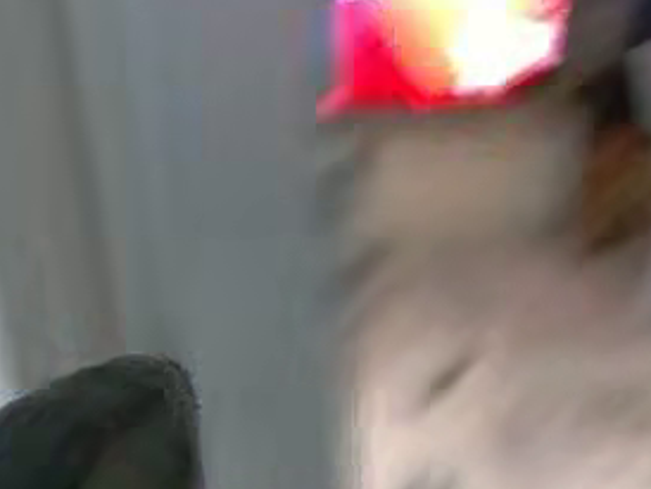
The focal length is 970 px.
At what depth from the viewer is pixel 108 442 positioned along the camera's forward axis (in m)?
0.076

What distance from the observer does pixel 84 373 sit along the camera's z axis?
0.296ft

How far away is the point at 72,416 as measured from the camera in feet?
0.256

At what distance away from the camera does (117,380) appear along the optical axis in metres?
0.087

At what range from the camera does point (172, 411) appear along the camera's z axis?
0.288ft

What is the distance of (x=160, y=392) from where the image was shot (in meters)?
0.088
